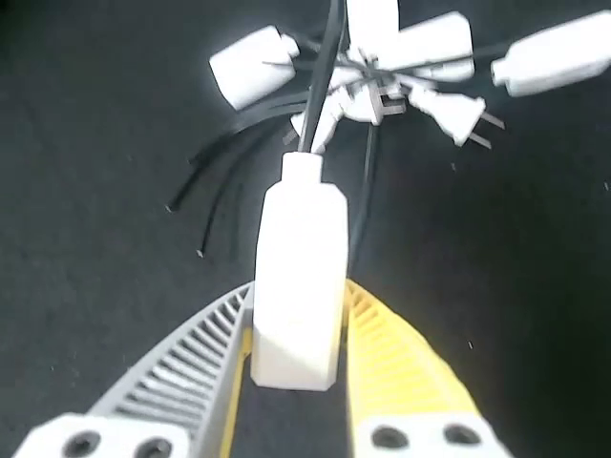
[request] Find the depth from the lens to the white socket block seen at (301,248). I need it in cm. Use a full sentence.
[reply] In camera coordinates, the white socket block seen at (301,248) has a depth of 11.9 centimetres.
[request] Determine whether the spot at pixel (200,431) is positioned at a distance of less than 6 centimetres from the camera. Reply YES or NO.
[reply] NO
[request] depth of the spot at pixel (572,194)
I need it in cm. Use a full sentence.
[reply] From where the picture was taken, the spot at pixel (572,194) is about 22.5 centimetres away.
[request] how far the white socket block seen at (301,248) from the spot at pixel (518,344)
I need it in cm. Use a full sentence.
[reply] The actual distance between the white socket block seen at (301,248) and the spot at pixel (518,344) is close to 15.5 centimetres.
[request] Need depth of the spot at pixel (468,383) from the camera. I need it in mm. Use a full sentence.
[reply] From the viewpoint of this photo, the spot at pixel (468,383) is 218 millimetres away.
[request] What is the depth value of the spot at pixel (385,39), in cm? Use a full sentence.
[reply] The spot at pixel (385,39) appears at a camera distance of 25.6 centimetres.
